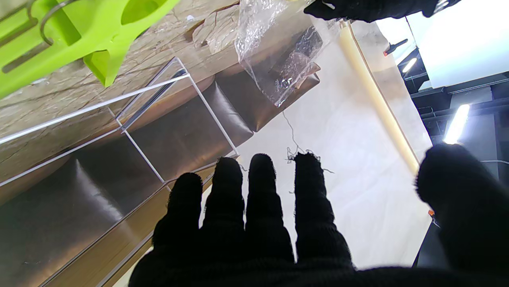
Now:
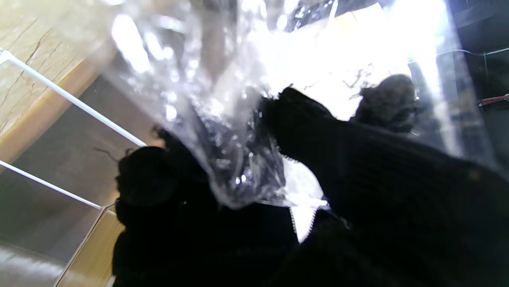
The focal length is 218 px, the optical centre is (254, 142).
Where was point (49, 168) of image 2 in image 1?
[145, 149]
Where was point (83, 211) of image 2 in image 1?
[152, 184]
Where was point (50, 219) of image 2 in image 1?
[131, 182]
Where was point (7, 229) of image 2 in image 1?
[105, 178]
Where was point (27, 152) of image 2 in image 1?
[138, 135]
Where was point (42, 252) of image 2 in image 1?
[116, 203]
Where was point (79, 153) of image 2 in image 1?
[164, 145]
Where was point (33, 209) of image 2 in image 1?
[125, 172]
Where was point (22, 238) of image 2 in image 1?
[110, 188]
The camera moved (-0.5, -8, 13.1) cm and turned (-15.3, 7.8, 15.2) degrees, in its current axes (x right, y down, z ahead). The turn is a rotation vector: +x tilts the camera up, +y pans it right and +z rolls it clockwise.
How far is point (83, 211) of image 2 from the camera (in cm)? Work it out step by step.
Same point in image 1: (152, 184)
Lens distortion: small
Without the rotation = (152, 184) rotated by (15.3, -7.8, -15.2) degrees = (125, 157)
Shift in y = 157 - 211 = -54 px
Pixels from centre = 157 - 142 = 15 px
Depth = (focal length × move down - pixels from centre × move ahead) / shift = (218 × (-8) - 15 × 13.1) / (-54) = (-1744 - 196.5) / (-54) = -1940.5 / (-54) = 35.9 cm
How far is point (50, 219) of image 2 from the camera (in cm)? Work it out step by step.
Same point in image 1: (131, 182)
Lens distortion: small
Without the rotation = (131, 182) rotated by (15.3, -7.8, -15.2) degrees = (102, 161)
Shift in y = 161 - 219 = -58 px
Pixels from centre = 161 - 142 = 19 px
Depth = (focal length × move down - pixels from centre × move ahead) / shift = (218 × (-8) - 19 × 13.1) / (-58) = (-1744 - 248.9) / (-58) = -1992.9 / (-58) = 34.4 cm
